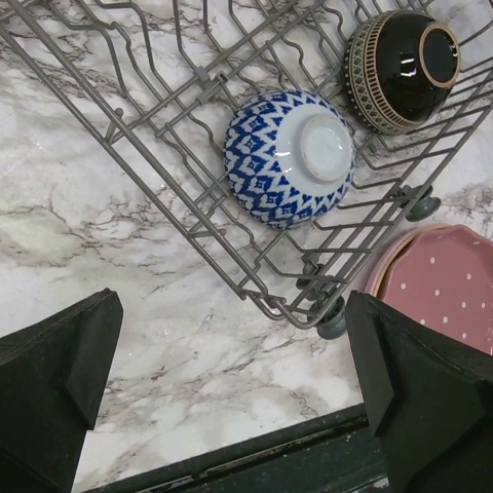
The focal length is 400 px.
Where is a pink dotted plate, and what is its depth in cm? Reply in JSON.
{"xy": [451, 282], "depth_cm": 41.7}
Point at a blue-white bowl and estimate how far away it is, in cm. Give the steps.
Position in the image: (290, 154)
Edge pixels: (276, 92), (302, 222)
Apparent size = sqrt((302 - 276)^2 + (222 - 92)^2) = 133 px
Actual size: about 10.1 cm
Depth = focal length * actual size / apparent size = 400 * 10.1 / 133 = 30.4 cm
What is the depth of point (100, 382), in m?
0.131
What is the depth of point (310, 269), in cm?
32.7
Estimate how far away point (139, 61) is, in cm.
30.2
